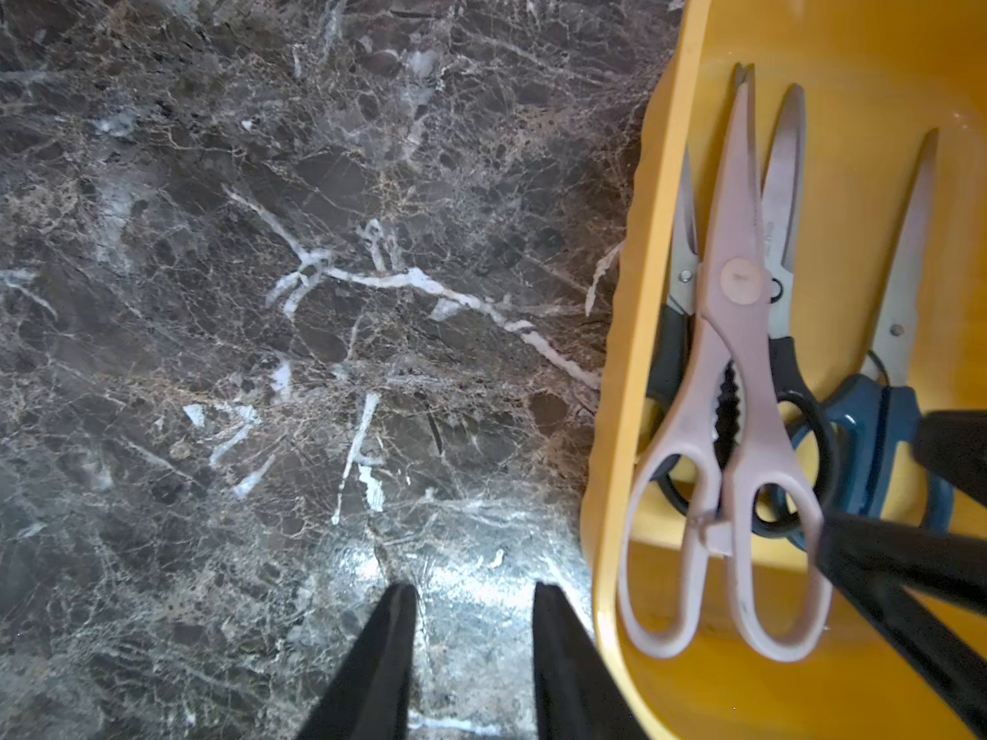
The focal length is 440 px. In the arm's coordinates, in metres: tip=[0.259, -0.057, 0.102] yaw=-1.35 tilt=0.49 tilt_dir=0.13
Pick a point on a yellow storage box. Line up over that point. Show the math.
Yellow storage box: pixel (969, 51)
Where the gripper would land: (465, 490)
Offset right in the image ≈ 0.190 m
Offset up in the image ≈ 0.159 m
Image right, in the arm's axes = (cos(yaw), sin(yaw)) = (cos(-1.35), sin(-1.35)) = (0.219, -0.976)
Image up, in the arm's axes = (-sin(yaw), cos(yaw)) = (0.976, 0.219)
Move = offset right × image right + offset up × image up = 0.190 × (0.219, -0.976) + 0.159 × (0.976, 0.219) = (0.197, -0.151) m
Goal = tip + move = (0.259, -0.057) + (0.197, -0.151) = (0.456, -0.208) m
Length of the move = √(0.197² + (-0.151)²) = 0.248 m
Lined up before the move (within 0.02 m)? 0.248 ≥ 0.02, so no
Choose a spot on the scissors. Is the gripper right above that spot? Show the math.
Scissors: pixel (733, 283)
Where the gripper would land: (465, 490)
Offset right in the image ≈ 0.097 m
Offset up in the image ≈ 0.077 m
Image right, in the arm's axes = (cos(yaw), sin(yaw)) = (cos(-1.35), sin(-1.35)) = (0.219, -0.976)
Image up, in the arm's axes = (-sin(yaw), cos(yaw)) = (0.976, 0.219)
Move = offset right × image right + offset up × image up = 0.097 × (0.219, -0.976) + 0.077 × (0.976, 0.219) = (0.096, -0.078) m
Goal = tip + move = (0.259, -0.057) + (0.096, -0.078) = (0.355, -0.135) m
Length of the move = √(0.096² + (-0.078)²) = 0.124 m
Lined up (within 0.02 m)? 0.124 ≥ 0.02, so no
